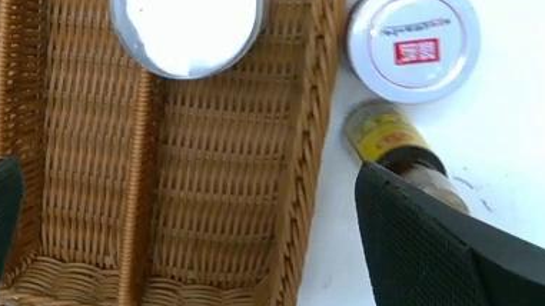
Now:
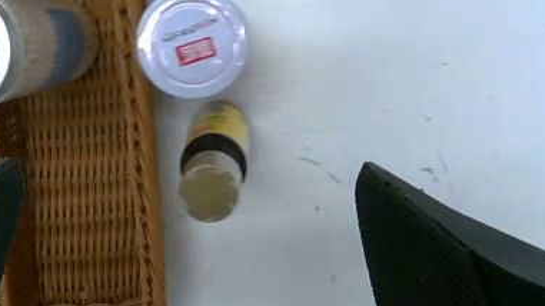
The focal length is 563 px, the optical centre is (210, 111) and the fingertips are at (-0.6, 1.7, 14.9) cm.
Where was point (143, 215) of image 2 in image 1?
[294, 210]
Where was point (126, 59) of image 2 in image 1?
[316, 40]
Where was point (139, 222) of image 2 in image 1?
[288, 216]
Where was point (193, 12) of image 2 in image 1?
[426, 8]
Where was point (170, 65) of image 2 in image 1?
[384, 60]
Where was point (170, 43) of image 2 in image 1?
[391, 37]
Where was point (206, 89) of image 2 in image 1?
[415, 95]
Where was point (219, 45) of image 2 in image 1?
[445, 50]
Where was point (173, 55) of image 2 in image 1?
[390, 50]
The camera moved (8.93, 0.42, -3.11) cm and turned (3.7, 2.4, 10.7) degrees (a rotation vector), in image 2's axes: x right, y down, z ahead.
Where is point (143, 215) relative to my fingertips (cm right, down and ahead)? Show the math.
Same point in image 1: (294, 210)
Lens distortion: small
With the camera's turn undone = (294, 210) rotated by (-3.7, -2.4, -10.7) degrees = (291, 232)
Parallax in x = 291 - 143 = 148 px
Pixels from centre = 291 - 210 = 81 px
Depth = (focal length * move right - pixels from centre * move ahead) / parallax = (563 * 8.93 - 81 * (-3.11)) / 148 = (5027.59 - (-251.91)) / 148 = 5279.5 / 148 = 35.7 cm
Right of the camera = (x - centre x) * depth / focal length = (143 - 210) * 35.7 / 563 = -4.2 cm
Down from the camera = (y - centre y) * depth / focal length = (215 - 111) * 35.7 / 563 = 6.6 cm
From the fingertips = (right, down, depth) - fingertips = (-4.2, 6.6, 35.7) - (-0.6, 1.7, 14.9) = (-3.6, 4.9, 20.8) cm
If I closed now, would that point be between the fingertips? no
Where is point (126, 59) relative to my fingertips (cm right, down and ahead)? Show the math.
Same point in image 1: (316, 40)
Lens distortion: small
With the camera's turn undone = (316, 40) rotated by (-3.7, -2.4, -10.7) degrees = (280, 61)
Parallax in x = 280 - 126 = 154 px
Pixels from centre = 280 - 210 = 70 px
Depth = (focal length * move right - pixels from centre * move ahead) / parallax = (563 * 8.93 - 70 * (-3.11)) / 154 = (5027.59 - (-217.7)) / 154 = 5245.29 / 154 = 34.1 cm
Right of the camera = (x - centre x) * depth / focal length = (126 - 210) * 34.1 / 563 = -5.1 cm
Down from the camera = (y - centre y) * depth / focal length = (59 - 111) * 34.1 / 563 = -3.1 cm
From the fingertips = (right, down, depth) - fingertips = (-5.1, -3.1, 34.1) - (-0.6, 1.7, 14.9) = (-4.5, -4.8, 19.2) cm
If I closed now, would that point be between the fingertips? no
